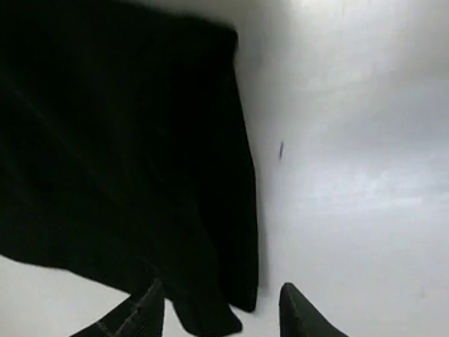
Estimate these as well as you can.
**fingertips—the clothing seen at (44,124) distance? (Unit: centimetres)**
14.7

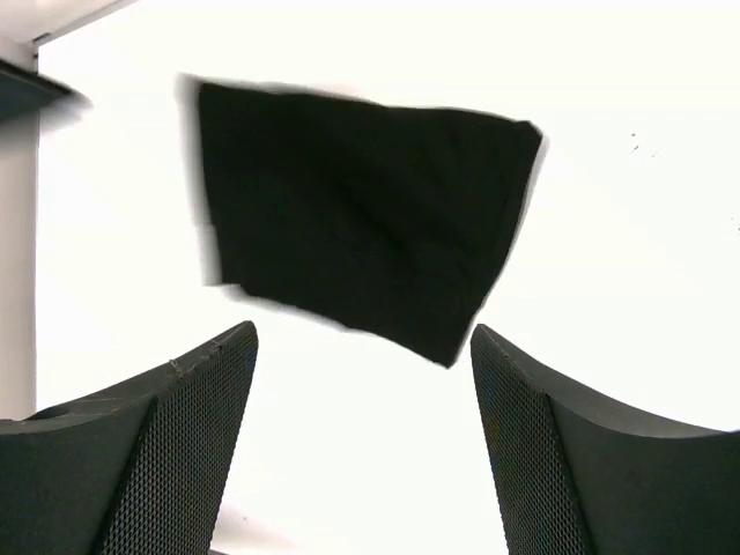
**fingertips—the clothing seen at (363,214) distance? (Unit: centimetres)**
30.1

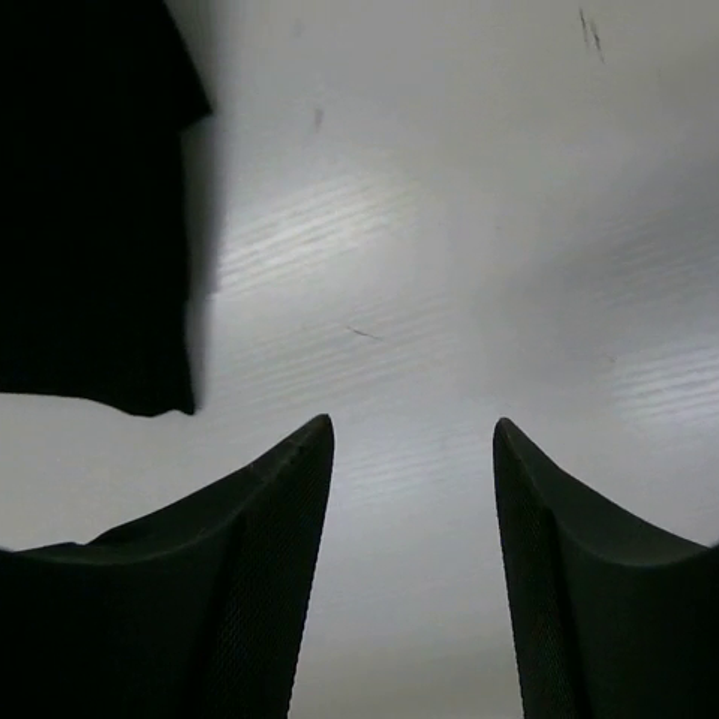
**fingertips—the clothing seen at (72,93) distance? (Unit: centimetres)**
23.1

